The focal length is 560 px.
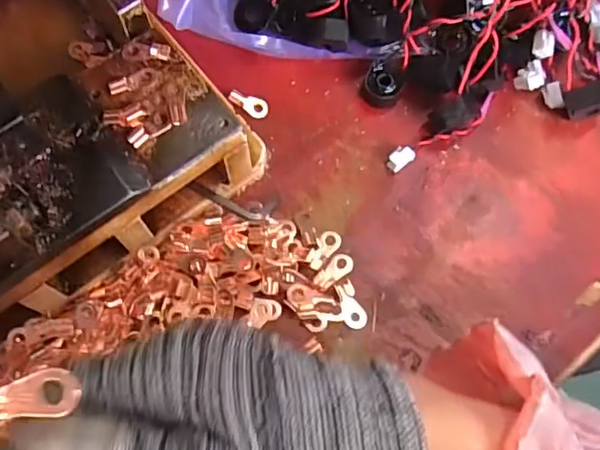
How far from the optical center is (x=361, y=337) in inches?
12.11

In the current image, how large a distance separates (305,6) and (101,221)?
19.1cm

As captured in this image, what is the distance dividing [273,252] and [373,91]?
0.121 metres

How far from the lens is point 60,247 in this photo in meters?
0.251

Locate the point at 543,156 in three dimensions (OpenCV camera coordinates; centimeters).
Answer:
(14.4, -4.1, 34.7)

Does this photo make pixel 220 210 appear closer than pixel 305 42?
Yes

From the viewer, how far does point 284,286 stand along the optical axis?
309 mm

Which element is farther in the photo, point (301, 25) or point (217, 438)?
point (301, 25)

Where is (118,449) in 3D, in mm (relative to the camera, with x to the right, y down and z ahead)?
(-53, 66, 161)

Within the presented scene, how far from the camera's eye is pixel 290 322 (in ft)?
1.019

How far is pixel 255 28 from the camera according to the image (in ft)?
1.167

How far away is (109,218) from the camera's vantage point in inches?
10.21

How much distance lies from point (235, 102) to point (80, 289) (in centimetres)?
14.8

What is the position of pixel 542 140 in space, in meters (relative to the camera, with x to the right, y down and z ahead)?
(0.145, -0.051, 0.351)

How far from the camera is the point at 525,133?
1.155 feet

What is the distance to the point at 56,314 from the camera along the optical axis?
303 mm

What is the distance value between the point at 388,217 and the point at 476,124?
80 millimetres

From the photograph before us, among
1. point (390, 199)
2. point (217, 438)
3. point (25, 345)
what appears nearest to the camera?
point (217, 438)

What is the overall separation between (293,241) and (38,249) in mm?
139

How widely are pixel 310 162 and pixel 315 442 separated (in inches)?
7.88

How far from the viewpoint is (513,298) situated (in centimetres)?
31.5

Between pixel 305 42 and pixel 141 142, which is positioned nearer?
pixel 141 142

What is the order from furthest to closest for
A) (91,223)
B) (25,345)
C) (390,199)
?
(390,199) → (25,345) → (91,223)
